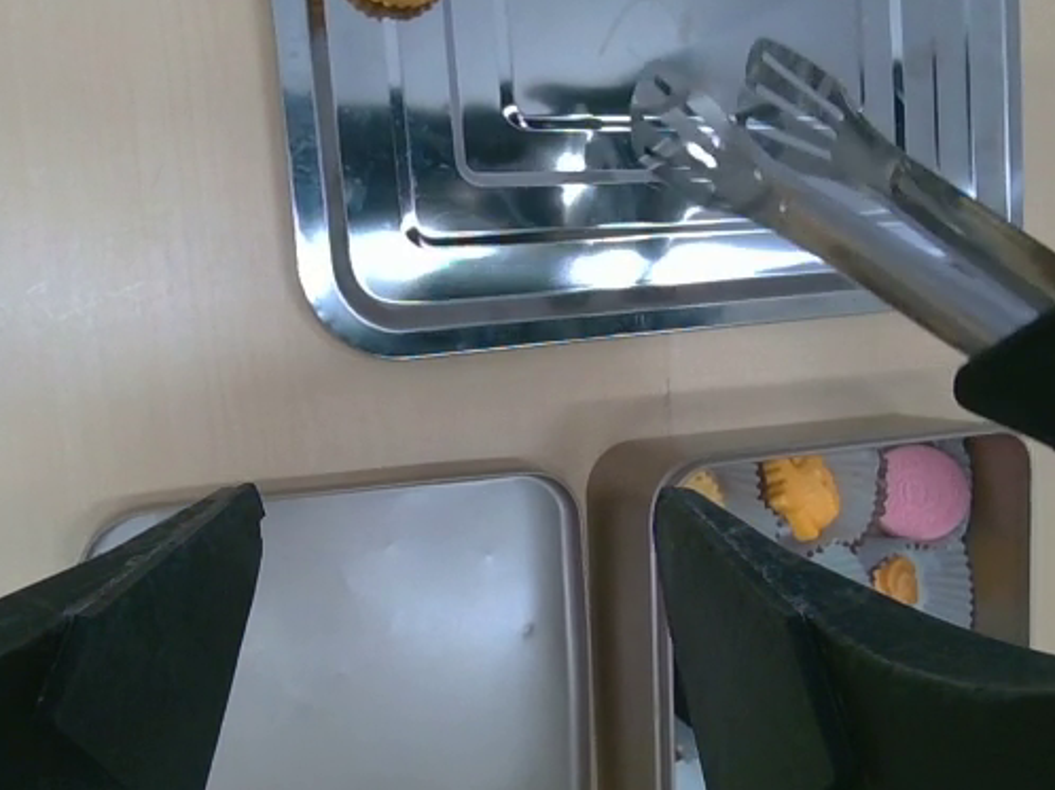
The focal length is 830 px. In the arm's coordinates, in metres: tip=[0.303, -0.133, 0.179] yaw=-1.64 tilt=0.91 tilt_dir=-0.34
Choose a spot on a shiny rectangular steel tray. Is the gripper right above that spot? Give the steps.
Shiny rectangular steel tray: pixel (479, 210)
Where the gripper would land: (327, 448)
Gap right in the image ≈ 0.059 m
Gap up in the image ≈ 0.090 m
Image right, in the arm's axes = (cos(yaw), sin(yaw)) = (cos(-1.64), sin(-1.64)) = (-0.069, -0.998)
Image up, in the arm's axes = (-sin(yaw), cos(yaw)) = (0.998, -0.069)
Move = gap right × image right + gap up × image up = 0.059 × (-0.069, -0.998) + 0.090 × (0.998, -0.069) = (0.086, -0.065) m
Goal = tip + move = (0.303, -0.133) + (0.086, -0.065) = (0.389, -0.198) m
Distance to move = √(0.086² + (-0.065)²) = 0.108 m
Lined up (within 0.02 m)? 0.108 ≥ 0.02, so no
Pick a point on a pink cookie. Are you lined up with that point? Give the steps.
Pink cookie: pixel (928, 494)
Where the gripper would land: (327, 448)
Gap right in the image ≈ 0.266 m
Gap up in the image ≈ -0.028 m
Image right, in the arm's axes = (cos(yaw), sin(yaw)) = (cos(-1.64), sin(-1.64)) = (-0.069, -0.998)
Image up, in the arm's axes = (-sin(yaw), cos(yaw)) = (0.998, -0.069)
Move = gap right × image right + gap up × image up = 0.266 × (-0.069, -0.998) + (-0.028) × (0.998, -0.069) = (-0.046, -0.264) m
Goal = tip + move = (0.303, -0.133) + (-0.046, -0.264) = (0.257, -0.397) m
Distance to move = √((-0.046)² + (-0.264)²) = 0.268 m
Lined up (within 0.02 m)? 0.268 ≥ 0.02, so no
